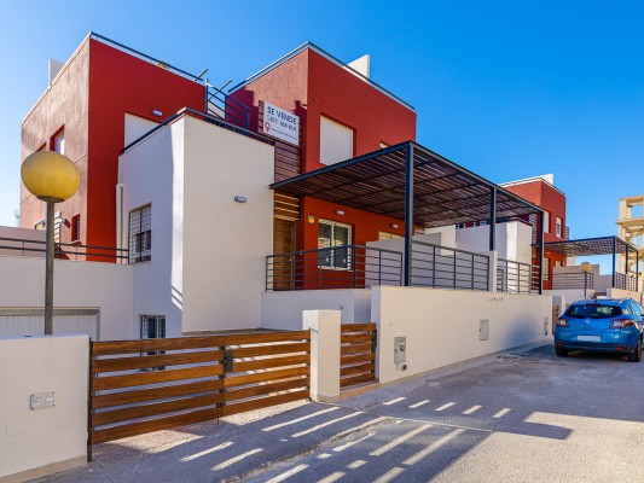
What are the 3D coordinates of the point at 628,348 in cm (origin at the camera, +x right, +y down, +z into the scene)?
(683, 238, 896)

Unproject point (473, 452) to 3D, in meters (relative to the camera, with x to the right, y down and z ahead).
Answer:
(1.54, 2.15, 4.16)

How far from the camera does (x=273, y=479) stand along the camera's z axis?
366cm

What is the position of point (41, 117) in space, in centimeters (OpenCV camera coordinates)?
(-998, -442, 1519)

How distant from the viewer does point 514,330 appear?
11894mm

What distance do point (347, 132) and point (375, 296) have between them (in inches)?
294

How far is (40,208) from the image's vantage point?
14.8 m

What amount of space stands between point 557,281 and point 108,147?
25181 millimetres

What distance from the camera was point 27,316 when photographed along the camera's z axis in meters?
9.13

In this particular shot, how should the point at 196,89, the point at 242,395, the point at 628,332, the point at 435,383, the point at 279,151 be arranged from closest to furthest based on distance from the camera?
the point at 242,395
the point at 435,383
the point at 628,332
the point at 279,151
the point at 196,89

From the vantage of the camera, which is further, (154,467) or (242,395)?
(242,395)

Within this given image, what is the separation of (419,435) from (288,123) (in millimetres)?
8942

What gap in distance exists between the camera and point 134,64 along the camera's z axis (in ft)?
40.8

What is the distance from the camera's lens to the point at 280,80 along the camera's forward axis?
12551mm

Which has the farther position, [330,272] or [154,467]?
[330,272]

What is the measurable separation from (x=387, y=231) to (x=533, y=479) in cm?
1093

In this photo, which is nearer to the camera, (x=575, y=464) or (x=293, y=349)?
(x=575, y=464)

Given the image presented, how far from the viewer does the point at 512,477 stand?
141 inches

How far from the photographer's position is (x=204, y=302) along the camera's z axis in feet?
30.4

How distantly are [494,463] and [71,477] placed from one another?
3.85 metres

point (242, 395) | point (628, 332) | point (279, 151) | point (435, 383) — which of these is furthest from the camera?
point (279, 151)

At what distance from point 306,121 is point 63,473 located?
9773 millimetres

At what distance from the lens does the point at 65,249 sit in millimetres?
12643
